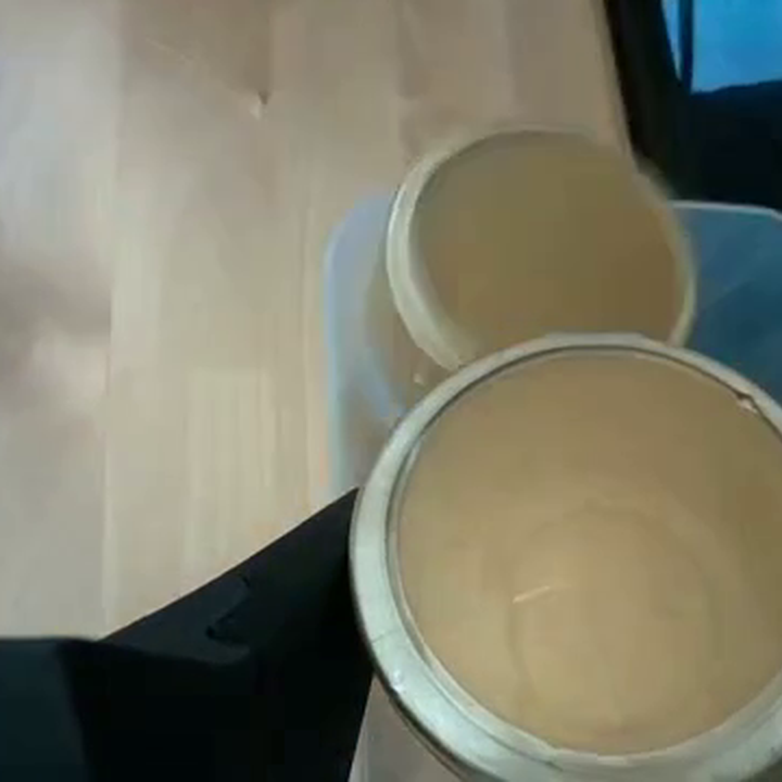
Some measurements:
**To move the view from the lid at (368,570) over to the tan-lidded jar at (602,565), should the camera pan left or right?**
Right

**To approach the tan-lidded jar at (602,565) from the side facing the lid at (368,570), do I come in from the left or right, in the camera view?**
Left

